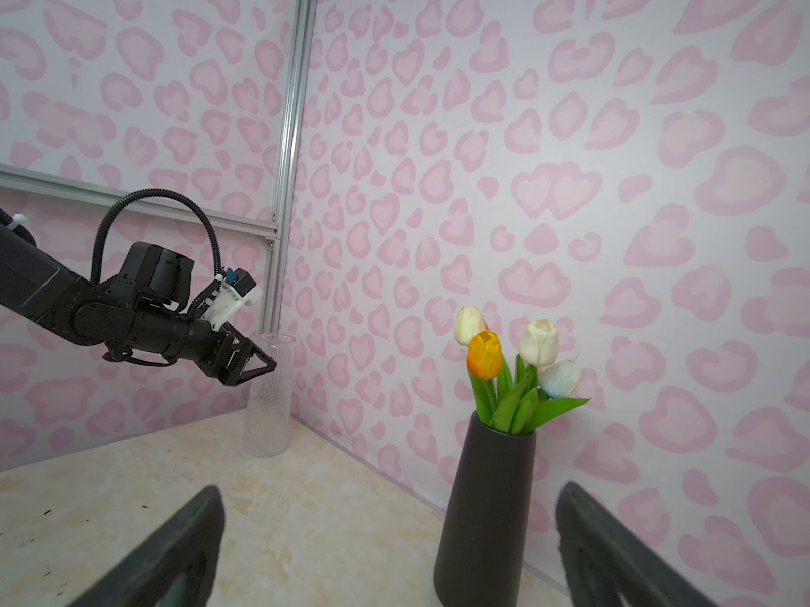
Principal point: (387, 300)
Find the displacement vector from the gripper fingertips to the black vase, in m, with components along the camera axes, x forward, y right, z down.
(0.274, 0.105, 0.171)
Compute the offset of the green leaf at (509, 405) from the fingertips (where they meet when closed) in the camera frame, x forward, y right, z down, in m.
(0.258, 0.125, 0.043)
